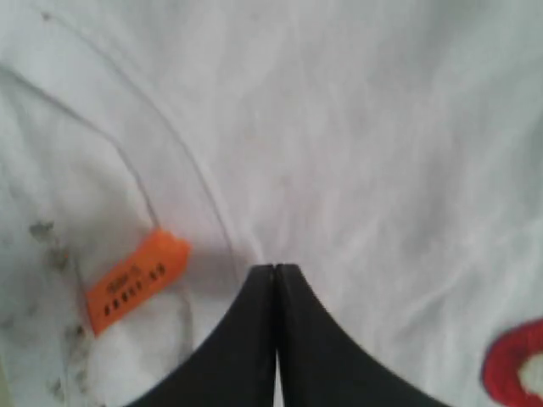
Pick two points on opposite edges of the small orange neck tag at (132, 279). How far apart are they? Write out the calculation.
Real size: about 1.5 cm
Edges: (119, 264), (149, 297)
Size in the image = sqrt((149 - 119)^2 + (297 - 264)^2) = 45 px
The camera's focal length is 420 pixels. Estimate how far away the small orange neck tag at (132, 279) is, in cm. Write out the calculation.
Depth = focal length * real size / size in the image = 420 * 1.5 / 45 = 14.0 cm
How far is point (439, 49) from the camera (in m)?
0.110
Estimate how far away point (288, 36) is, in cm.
11.2
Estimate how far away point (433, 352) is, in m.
0.144
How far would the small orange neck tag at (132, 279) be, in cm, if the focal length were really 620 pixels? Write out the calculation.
Depth = focal length * real size / size in the image = 620 * 1.5 / 45 = 20.7 cm
